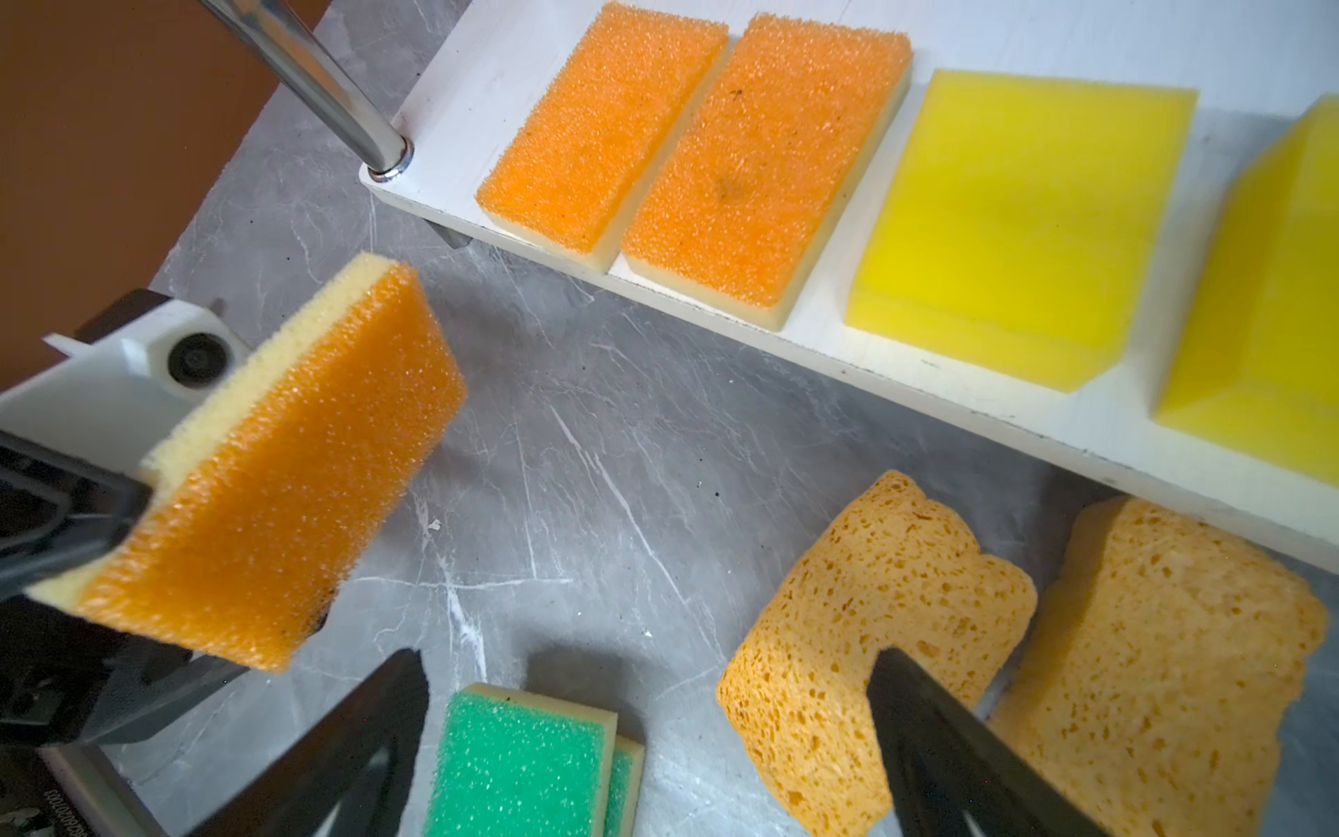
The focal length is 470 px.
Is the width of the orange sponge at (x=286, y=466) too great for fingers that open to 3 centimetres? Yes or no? Yes.
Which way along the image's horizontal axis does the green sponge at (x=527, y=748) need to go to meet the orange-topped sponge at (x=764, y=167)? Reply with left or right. Right.
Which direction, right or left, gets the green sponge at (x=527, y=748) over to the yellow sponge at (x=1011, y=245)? Right.
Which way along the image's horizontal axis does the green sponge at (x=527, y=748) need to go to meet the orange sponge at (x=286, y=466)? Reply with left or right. Left.
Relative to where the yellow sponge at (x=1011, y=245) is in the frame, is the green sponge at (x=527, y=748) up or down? Down.
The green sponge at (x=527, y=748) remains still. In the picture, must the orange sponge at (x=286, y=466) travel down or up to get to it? Down.
